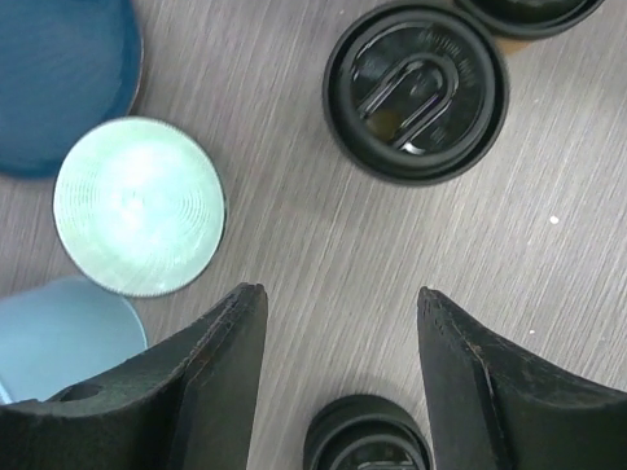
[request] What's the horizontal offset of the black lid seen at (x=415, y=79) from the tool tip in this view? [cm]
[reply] right 3.4 centimetres
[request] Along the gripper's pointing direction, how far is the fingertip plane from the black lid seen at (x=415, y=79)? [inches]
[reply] 4.8 inches
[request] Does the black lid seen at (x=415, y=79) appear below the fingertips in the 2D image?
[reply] no
